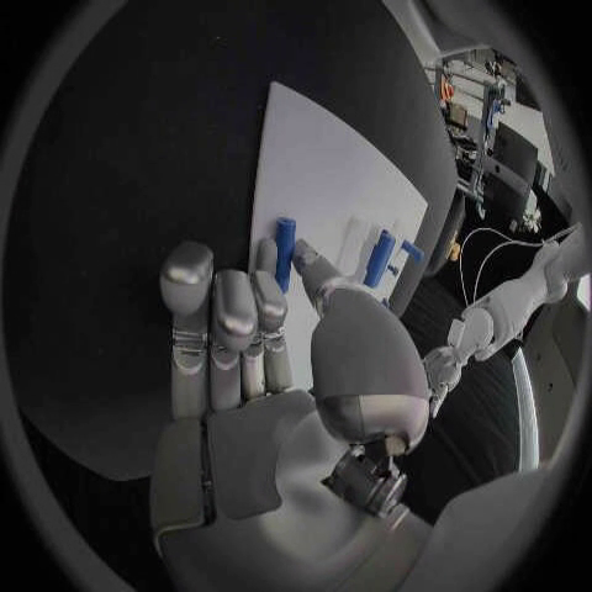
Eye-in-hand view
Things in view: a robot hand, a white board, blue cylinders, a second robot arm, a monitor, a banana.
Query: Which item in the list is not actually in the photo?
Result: Banana
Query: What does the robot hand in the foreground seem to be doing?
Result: It seems to be grasping a blue cylindrical piece at a white board.
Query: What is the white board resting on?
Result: A black surface
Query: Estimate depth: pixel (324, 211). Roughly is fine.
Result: 6 inches
